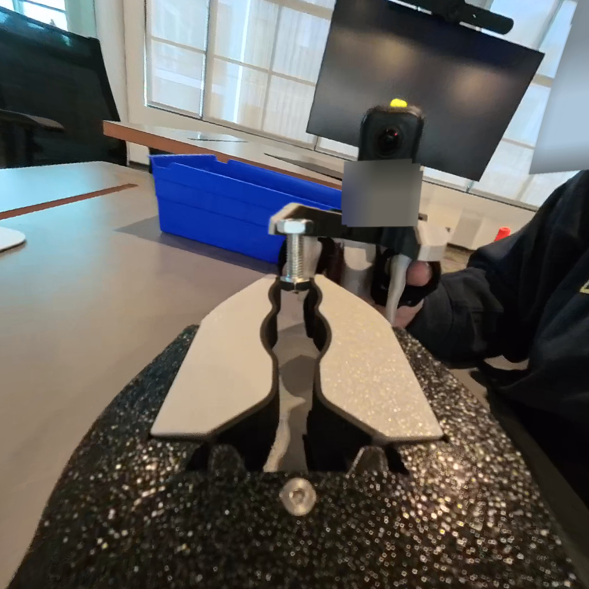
Question: What's farther from the viewpoint: the surface at column 248, row 320 or the surface at column 312, row 96?
Answer: the surface at column 312, row 96

Question: Compute the depth of the surface at column 335, row 401 in camera coordinates. No need to be exact.
Answer: around 7cm

Question: Please tell me the depth of the surface at column 42, row 248 as seen from the camera. No need to be exact.
Answer: around 31cm

Question: So how far away from us is the surface at column 189, row 99 in this picture? No need to be exact.
Answer: around 363cm

Question: is the surface at column 81, row 308 closer than 20cm to the camera
Answer yes or no.
Answer: no

Question: Any idea how far the surface at column 312, row 96 is from the surface at column 189, row 99? No need to be exact.
Answer: around 154cm

Question: How far does the surface at column 7, row 285 lie from the point of view of this shot? No need to be exact.
Answer: around 25cm

Question: How far is the surface at column 42, row 248 from the surface at column 335, row 401? No need to be exact.
Answer: around 38cm

